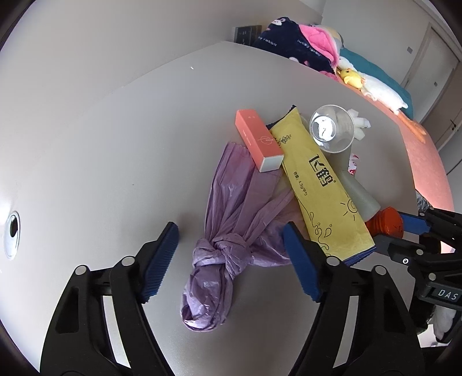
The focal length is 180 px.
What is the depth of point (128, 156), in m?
0.147
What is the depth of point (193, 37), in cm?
26.6
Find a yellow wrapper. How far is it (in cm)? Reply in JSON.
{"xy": [334, 224], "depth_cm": 11.1}
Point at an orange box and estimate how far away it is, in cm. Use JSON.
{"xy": [267, 154], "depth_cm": 13.7}
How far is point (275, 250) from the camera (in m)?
0.109
